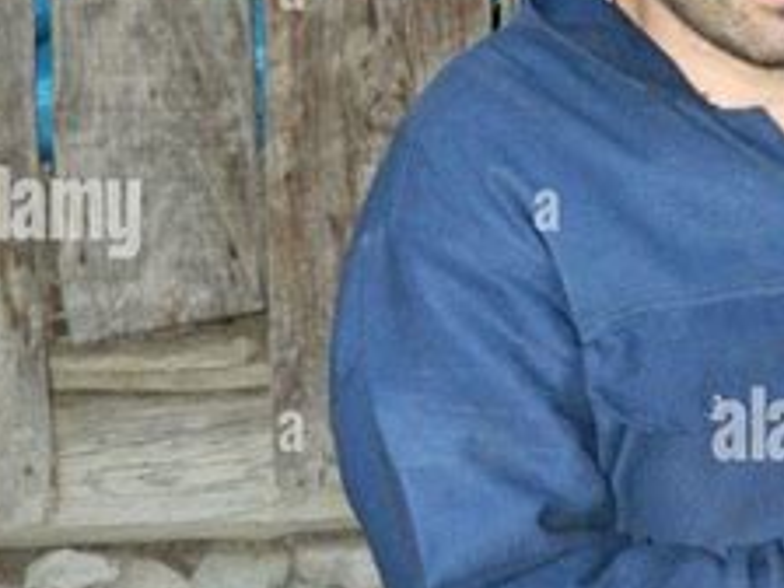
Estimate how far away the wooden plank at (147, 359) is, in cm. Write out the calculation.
Edge pixels: (51, 379), (269, 353)
Real size ≈ 39.0 cm
Size in pixels = √((269 - 51)² + (379 - 353)²) = 220 px
Focal length ≈ 3140 px
Depth = focal length · real size / size in pixels = 3140 · 39.0 / 220 = 556.6 cm
